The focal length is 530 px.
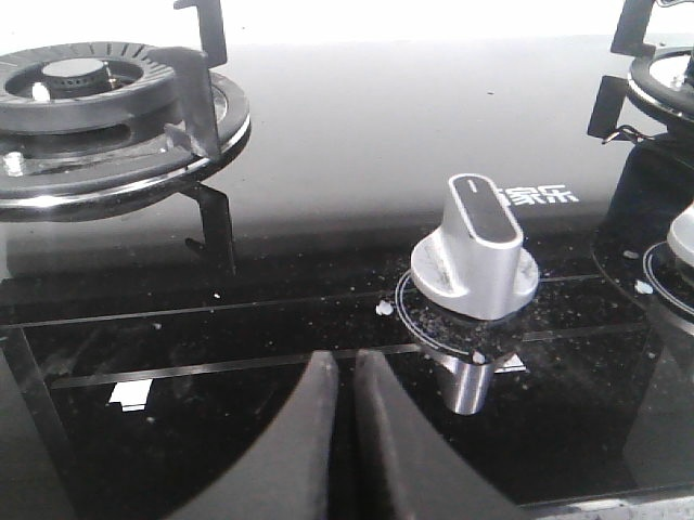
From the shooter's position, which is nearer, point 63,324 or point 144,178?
point 63,324

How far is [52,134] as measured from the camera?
0.863ft

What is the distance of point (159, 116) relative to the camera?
28.8cm

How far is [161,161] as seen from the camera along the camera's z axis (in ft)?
0.852

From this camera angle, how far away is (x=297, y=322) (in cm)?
18.5

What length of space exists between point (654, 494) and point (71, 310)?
0.188 meters

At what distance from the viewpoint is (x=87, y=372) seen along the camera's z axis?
0.168m

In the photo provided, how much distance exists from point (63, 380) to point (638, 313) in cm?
19.0

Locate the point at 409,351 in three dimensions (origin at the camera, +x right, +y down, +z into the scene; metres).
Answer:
(0.020, 0.036, 0.171)

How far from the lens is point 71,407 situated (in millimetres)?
156

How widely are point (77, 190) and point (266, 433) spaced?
0.685 ft

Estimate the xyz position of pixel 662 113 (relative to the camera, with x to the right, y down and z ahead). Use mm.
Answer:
(193, -77, 332)

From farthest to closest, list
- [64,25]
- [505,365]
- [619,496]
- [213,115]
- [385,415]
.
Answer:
1. [64,25]
2. [213,115]
3. [505,365]
4. [619,496]
5. [385,415]

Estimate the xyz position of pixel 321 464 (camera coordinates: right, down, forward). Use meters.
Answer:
(-0.003, 0.029, 0.068)

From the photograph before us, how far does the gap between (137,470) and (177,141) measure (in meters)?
0.173

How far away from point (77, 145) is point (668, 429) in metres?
0.271

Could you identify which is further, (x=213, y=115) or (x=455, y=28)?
(x=455, y=28)

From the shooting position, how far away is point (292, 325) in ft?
0.603

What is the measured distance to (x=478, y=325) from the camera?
17.9 cm

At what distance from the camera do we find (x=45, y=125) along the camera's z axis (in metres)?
0.258

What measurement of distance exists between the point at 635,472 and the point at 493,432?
3.5cm

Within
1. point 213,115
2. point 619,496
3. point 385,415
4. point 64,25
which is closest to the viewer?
point 385,415

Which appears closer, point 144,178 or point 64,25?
point 144,178
